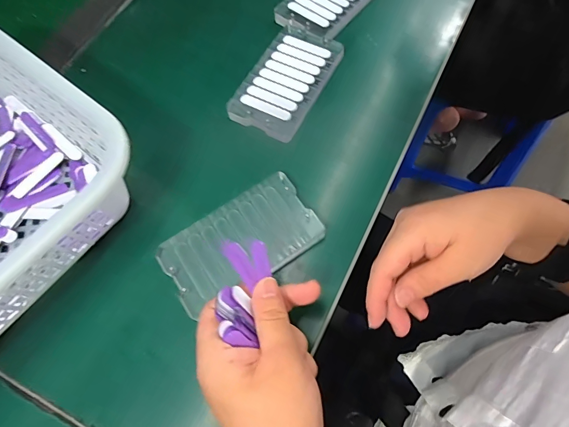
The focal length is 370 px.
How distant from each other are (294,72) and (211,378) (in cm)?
27.4

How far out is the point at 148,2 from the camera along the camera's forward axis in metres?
0.43

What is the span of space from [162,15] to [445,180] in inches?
29.17

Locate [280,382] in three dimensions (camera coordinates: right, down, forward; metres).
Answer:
(-0.002, 0.091, 0.201)

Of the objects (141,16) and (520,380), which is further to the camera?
(141,16)

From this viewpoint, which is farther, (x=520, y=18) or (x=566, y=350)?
(x=520, y=18)

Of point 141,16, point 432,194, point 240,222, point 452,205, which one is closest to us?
point 452,205

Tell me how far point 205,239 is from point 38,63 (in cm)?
18.0

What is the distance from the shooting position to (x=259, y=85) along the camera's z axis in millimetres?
352

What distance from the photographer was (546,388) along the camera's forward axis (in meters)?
0.19

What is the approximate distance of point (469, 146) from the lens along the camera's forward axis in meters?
1.02

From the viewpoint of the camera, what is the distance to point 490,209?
248 millimetres

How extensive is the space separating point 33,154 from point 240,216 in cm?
19.6

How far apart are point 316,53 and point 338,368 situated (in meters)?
0.32

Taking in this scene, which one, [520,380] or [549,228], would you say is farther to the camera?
[549,228]

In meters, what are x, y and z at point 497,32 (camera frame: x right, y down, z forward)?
(0.323, -0.273, 0.539)

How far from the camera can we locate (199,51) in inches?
15.97

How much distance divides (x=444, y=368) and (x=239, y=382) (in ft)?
0.81

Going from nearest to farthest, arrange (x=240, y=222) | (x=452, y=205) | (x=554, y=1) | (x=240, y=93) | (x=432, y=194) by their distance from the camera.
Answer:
(x=452, y=205) < (x=240, y=222) < (x=240, y=93) < (x=554, y=1) < (x=432, y=194)

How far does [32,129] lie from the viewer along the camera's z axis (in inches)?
13.79

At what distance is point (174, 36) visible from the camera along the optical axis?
1.365ft

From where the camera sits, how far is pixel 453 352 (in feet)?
1.20

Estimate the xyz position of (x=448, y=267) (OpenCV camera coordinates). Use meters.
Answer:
(0.113, 0.037, 0.248)
